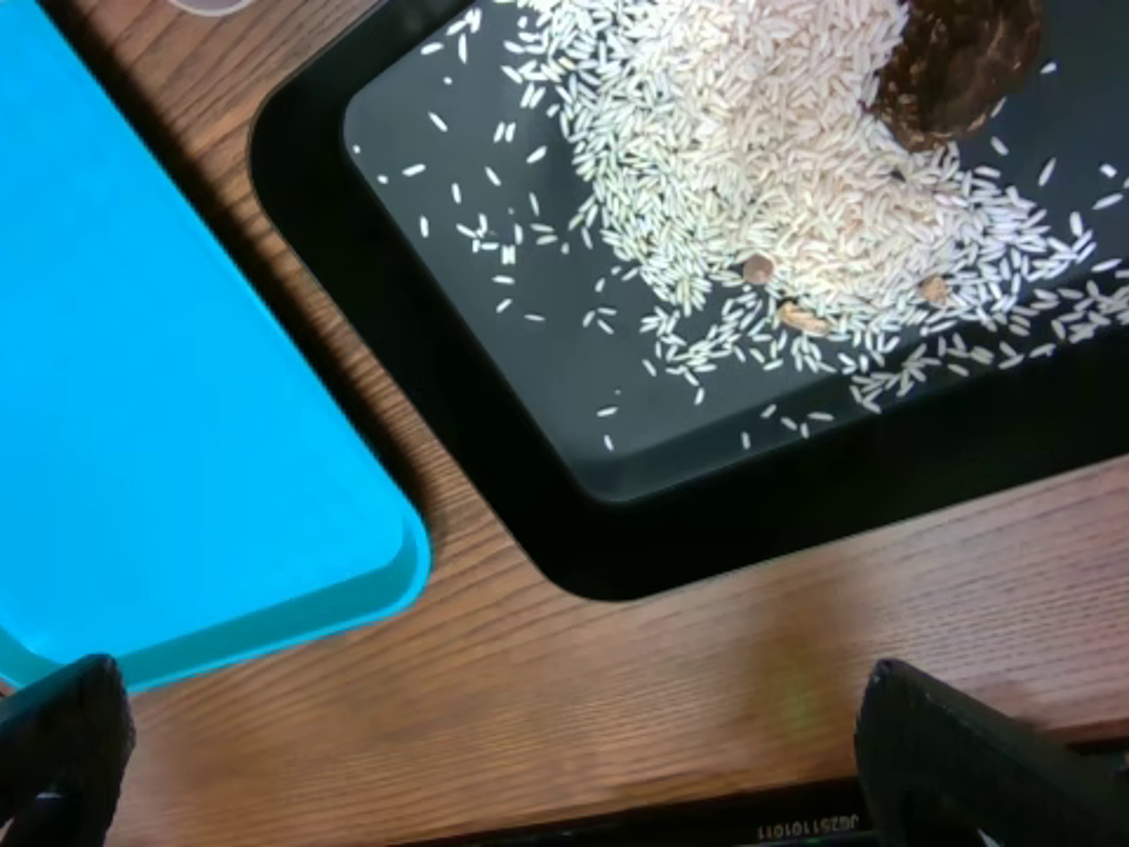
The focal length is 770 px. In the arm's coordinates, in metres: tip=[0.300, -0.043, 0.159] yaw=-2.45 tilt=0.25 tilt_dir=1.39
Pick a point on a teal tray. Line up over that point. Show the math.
Teal tray: pixel (144, 509)
Where the gripper would land: (598, 238)
Gap right in the picture ≈ -0.193 m
Gap up in the picture ≈ -0.140 m
Picture right, in the arm's axes = (cos(yaw), sin(yaw)) = (cos(-2.45), sin(-2.45)) = (-0.770, -0.638)
Picture up, in the arm's axes = (-sin(yaw), cos(yaw)) = (0.638, -0.770)
Move = gap right × picture right + gap up × picture up = -0.193 × (-0.770, -0.638) + (-0.140) × (0.638, -0.770) = (0.059, 0.231) m
Target = tip + move = (0.300, -0.043) + (0.059, 0.231) = (0.359, 0.188) m
Distance to move = √(0.059² + 0.231²) = 0.238 m
Already lined up (within 0.02 m)? 0.238 ≥ 0.02, so no
